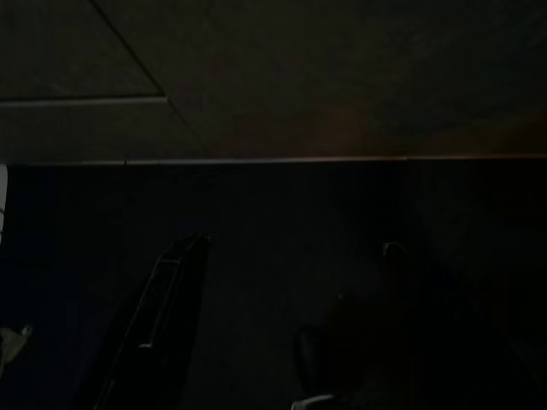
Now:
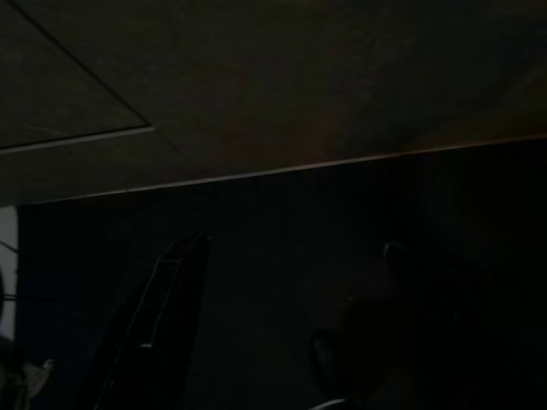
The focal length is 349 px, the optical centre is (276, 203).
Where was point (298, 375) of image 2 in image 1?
[280, 366]
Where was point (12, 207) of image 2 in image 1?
[4, 165]
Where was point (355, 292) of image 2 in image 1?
[347, 290]
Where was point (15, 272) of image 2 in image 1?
[1, 233]
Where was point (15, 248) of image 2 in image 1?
[3, 209]
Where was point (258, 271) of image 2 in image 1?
[251, 259]
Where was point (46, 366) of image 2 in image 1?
[24, 332]
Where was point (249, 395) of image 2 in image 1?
[229, 382]
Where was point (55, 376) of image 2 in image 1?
[32, 343]
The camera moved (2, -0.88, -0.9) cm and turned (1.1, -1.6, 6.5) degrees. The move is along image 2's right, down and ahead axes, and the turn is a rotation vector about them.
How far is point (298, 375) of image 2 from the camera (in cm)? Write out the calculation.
Match in image 1: (280, 366)
Lens distortion: small
With the camera's turn undone = (280, 366) rotated by (-1.1, 1.6, -6.5) degrees = (309, 372)
Shift in x = 309 − 298 = 11 px
Pixels from centre = 309 − 276 = 33 px
Depth = (focal length × move right − pixels from centre × move ahead) ÷ shift = (349 × 2 − 33 × (-0.9)) ÷ 11 = (698 − (-29.7)) ÷ 11 = 727.7 ÷ 11 = 66.2 cm
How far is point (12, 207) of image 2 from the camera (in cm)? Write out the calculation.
Match in image 1: (4, 165)
Lens distortion: small
With the camera's turn undone = (4, 165) rotated by (-1.1, 1.6, -6.5) degrees = (17, 202)
Shift in x = 17 − 12 = 5 px, too small to triangulate
Estimated depth ≈ 81.3 cm
